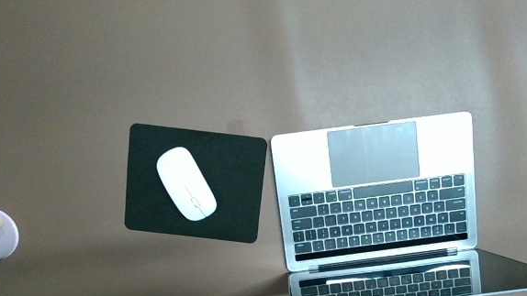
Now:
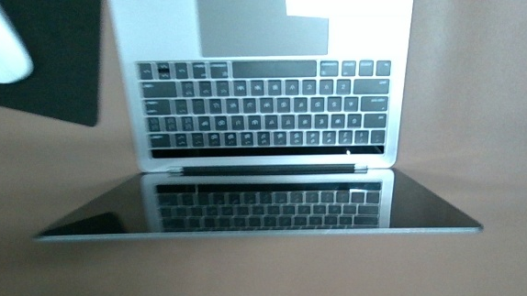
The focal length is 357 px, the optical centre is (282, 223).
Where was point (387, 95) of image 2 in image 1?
[464, 197]
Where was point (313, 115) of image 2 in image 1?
[413, 217]
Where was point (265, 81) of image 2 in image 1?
[377, 198]
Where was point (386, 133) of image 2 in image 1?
[467, 223]
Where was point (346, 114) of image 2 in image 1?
[436, 213]
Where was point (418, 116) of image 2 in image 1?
[488, 209]
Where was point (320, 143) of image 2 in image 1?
[420, 236]
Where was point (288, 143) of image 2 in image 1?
[396, 239]
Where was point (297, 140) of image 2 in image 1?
[403, 236]
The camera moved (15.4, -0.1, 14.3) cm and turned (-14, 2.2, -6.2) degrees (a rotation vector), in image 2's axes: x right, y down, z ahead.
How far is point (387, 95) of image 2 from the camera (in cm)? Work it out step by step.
Match in image 1: (464, 197)
Lens distortion: small
Corrected for the turn = (464, 197) rotated by (14, -2.2, 6.2) degrees = (461, 128)
Disparity in x = 461 - 387 = 74 px
Pixels from centre = 461 - 282 = 179 px
Depth = (focal length · move right - pixels from centre · move ahead) / disparity = (357 · 15.4 - 179 · 14.3) / 74 = (5497.8 - 2559.7) / 74 = 2938.1 / 74 = 39.7 cm
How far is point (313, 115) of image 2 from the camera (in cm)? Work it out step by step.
Match in image 1: (413, 217)
Lens distortion: small
Corrected for the turn = (413, 217) rotated by (14, -2.2, 6.2) degrees = (406, 142)
Disparity in x = 406 - 313 = 93 px
Pixels from centre = 406 - 282 = 124 px
Depth = (focal length · move right - pixels from centre · move ahead) / disparity = (357 · 15.4 - 124 · 14.3) / 93 = (5497.8 - 1773.2) / 93 = 3724.6 / 93 = 40.0 cm
